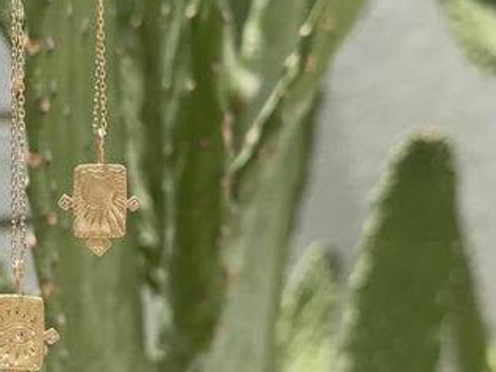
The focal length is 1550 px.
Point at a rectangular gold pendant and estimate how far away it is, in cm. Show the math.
Position in the image: (99, 203)
Opposite edges: (97, 253), (100, 163)
Size in pixels = √((100 - 97)² + (253 - 163)²) = 90 px
Actual size ≈ 2.1 cm
Depth = focal length · actual size / size in pixels = 1550 · 2.1 / 90 = 36.2 cm
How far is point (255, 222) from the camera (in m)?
0.407
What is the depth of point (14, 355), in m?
0.347
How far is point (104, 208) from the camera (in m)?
0.353
